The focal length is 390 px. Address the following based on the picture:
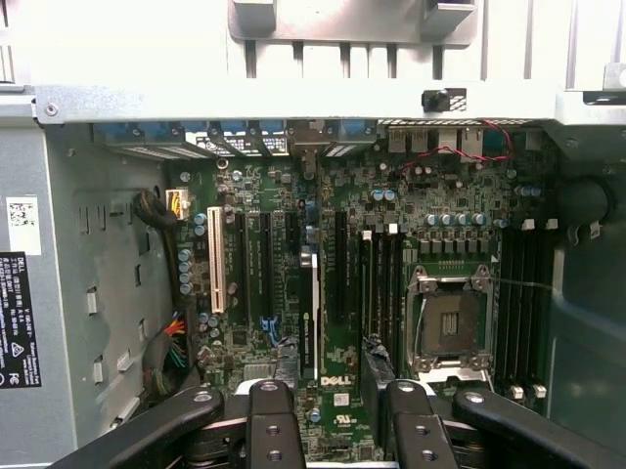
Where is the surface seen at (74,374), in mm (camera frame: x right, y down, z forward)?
(-115, 66, 185)

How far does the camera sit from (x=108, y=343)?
0.22m

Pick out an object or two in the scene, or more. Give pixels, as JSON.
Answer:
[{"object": "motherboard", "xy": [324, 292]}]

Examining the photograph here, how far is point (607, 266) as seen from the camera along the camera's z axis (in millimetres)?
280

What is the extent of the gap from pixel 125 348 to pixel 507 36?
38.6 cm

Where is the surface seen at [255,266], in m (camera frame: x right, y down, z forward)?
(-0.047, 0.023, 0.324)

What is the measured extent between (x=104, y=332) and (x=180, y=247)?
114 millimetres

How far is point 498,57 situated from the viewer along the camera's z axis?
330 millimetres

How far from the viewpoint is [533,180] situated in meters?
0.32

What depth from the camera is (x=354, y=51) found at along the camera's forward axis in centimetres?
32.4

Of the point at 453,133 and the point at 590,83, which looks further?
the point at 590,83

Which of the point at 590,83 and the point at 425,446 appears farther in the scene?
the point at 590,83

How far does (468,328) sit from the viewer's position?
33.7cm

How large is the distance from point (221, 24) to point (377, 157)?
0.17m

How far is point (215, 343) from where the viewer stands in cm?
33.0

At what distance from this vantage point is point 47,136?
16.7 centimetres

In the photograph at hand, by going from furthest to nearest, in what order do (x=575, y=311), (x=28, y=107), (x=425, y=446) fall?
(x=575, y=311), (x=28, y=107), (x=425, y=446)

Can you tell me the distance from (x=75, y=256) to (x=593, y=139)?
1.002 ft
